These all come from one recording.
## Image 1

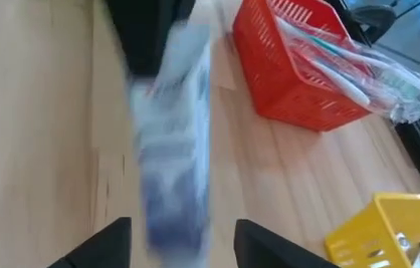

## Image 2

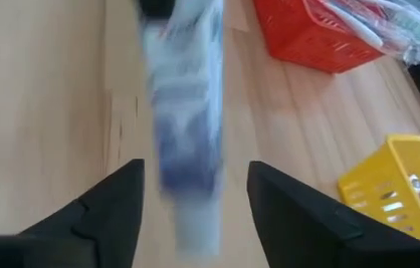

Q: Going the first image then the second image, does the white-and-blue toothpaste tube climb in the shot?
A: yes
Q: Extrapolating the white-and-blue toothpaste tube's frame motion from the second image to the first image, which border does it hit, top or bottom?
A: bottom
